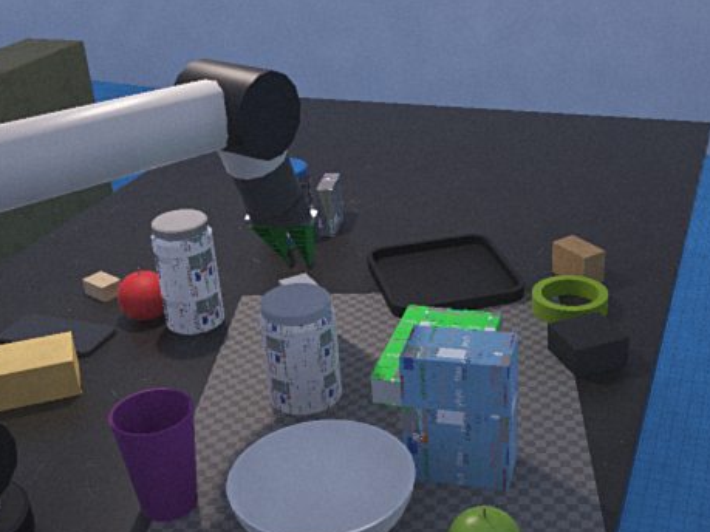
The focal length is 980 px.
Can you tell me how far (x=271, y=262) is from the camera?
4.884 ft

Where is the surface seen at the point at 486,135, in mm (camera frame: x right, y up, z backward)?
(262, 260, -1945)

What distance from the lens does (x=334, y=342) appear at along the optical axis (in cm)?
110.2

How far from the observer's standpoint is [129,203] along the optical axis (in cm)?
174.1

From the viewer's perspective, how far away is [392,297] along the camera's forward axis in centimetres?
132.1

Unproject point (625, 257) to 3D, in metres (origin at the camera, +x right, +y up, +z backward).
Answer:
(0.398, 0.013, -1.422)

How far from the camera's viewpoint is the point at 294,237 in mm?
1210

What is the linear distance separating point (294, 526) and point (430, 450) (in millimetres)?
154

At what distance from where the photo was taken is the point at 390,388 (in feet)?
3.661

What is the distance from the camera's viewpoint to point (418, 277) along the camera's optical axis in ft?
4.600

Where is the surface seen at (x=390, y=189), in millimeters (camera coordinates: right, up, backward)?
(63, 134, -1721)

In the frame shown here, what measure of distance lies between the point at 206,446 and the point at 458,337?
0.318m

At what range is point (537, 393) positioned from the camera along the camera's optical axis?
1.124 m

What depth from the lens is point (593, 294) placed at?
4.284ft

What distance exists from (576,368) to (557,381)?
0.026 metres
